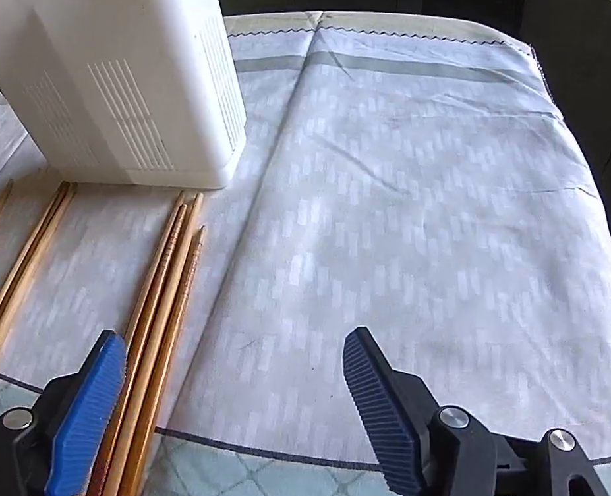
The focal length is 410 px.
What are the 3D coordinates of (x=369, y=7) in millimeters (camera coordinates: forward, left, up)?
(1575, -330, 1056)

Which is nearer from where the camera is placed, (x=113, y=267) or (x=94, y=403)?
(x=94, y=403)

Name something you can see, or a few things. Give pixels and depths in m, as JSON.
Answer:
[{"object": "holder", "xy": [128, 68], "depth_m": 0.162}]

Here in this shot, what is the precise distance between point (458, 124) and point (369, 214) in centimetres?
10.3

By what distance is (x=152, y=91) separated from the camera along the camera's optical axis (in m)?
0.173

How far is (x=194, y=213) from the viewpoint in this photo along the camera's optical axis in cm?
22.1

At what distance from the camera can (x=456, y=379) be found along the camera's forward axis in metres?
0.163

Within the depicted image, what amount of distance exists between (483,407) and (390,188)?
0.418 ft

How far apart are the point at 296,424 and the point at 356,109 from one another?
0.674 feet

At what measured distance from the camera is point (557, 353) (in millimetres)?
164

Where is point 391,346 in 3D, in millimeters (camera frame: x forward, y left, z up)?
(175, -39, -43)

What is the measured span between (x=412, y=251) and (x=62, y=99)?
0.666 ft

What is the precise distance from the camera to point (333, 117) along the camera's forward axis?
0.263 meters

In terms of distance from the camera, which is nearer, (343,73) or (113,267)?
(113,267)

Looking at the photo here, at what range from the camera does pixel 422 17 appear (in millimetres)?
356

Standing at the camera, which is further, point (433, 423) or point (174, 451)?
point (174, 451)

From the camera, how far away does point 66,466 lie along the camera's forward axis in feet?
0.203

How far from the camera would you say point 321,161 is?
240 millimetres
